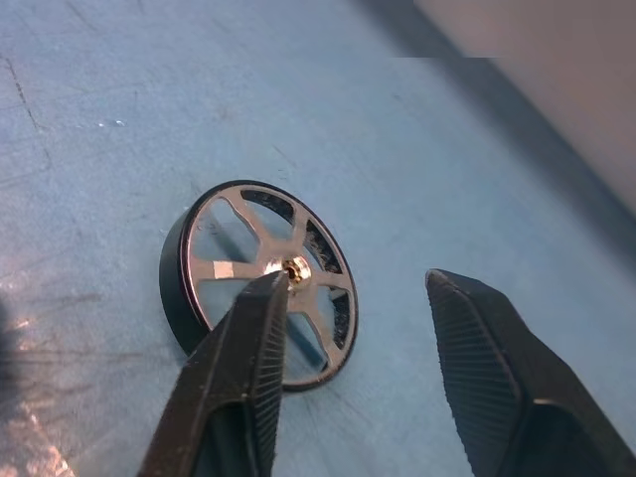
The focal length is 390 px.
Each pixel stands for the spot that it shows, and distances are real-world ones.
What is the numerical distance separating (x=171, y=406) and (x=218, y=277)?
0.081m

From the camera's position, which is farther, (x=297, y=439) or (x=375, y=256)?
(x=375, y=256)

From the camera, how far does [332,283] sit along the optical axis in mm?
186

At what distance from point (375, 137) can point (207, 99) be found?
0.442 feet

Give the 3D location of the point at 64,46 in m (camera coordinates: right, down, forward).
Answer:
(-0.131, -0.101, 0.201)

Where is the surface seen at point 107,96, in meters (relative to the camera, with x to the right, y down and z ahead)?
(-0.107, -0.074, 0.199)

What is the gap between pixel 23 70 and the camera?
0.183 metres

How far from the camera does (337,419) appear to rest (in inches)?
6.89

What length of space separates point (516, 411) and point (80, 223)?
0.544 ft

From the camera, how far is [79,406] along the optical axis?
0.420 feet

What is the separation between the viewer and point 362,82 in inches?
13.57

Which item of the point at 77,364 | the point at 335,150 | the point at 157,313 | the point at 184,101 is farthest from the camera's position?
the point at 335,150

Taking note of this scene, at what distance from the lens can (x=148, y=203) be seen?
18.1 centimetres

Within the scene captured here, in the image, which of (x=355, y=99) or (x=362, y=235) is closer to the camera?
(x=362, y=235)

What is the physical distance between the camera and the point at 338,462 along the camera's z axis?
0.545 feet

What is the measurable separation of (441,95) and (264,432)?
416 mm

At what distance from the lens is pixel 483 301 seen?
0.250 feet

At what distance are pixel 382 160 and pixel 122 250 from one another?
7.83 inches

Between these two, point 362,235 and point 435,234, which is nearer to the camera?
point 362,235

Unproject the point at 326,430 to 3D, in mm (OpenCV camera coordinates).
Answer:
(5, 83, 170)

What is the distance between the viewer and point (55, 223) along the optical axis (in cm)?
15.5

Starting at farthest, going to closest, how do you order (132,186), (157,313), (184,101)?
(184,101), (132,186), (157,313)

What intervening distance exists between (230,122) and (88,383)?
0.159m
